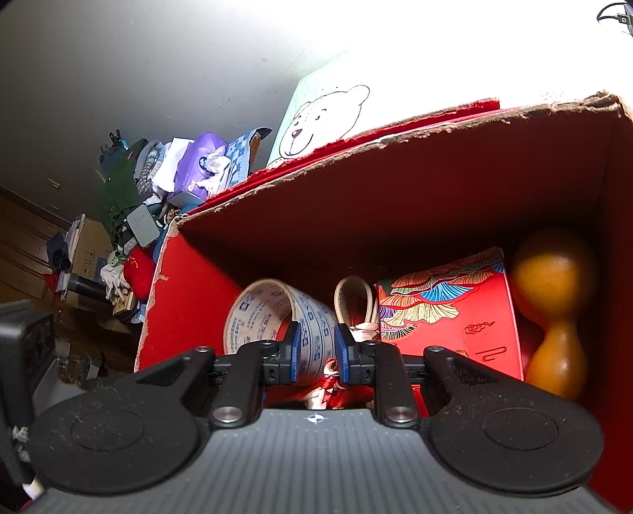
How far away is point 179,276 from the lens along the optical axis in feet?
0.753

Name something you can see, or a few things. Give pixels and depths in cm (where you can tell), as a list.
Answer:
- tape roll (273, 316)
- purple tissue pack (198, 162): 55.5 cm
- bear-print cover (317, 115): 40.7 cm
- orange gourd (554, 312): 11.2 cm

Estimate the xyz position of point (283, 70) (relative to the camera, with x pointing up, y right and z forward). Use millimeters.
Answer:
(366, -68, 494)

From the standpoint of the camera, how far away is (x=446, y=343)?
0.147 m

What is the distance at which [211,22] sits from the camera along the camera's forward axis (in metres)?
0.389

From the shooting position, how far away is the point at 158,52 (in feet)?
1.476

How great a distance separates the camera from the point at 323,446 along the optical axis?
0.155 ft

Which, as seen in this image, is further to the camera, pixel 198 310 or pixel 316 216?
pixel 198 310

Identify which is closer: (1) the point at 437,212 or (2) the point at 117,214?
(1) the point at 437,212

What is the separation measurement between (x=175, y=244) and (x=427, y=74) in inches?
13.34

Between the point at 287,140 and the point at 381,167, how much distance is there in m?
0.346

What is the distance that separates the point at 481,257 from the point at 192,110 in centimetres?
72.2

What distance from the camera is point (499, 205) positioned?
12.7 centimetres

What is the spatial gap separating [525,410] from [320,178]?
126 millimetres

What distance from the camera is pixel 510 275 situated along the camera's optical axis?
13.6 centimetres

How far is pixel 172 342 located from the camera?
0.712 ft

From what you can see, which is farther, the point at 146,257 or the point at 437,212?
the point at 146,257

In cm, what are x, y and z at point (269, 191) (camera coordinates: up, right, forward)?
(3.6, -2.7, 15.8)
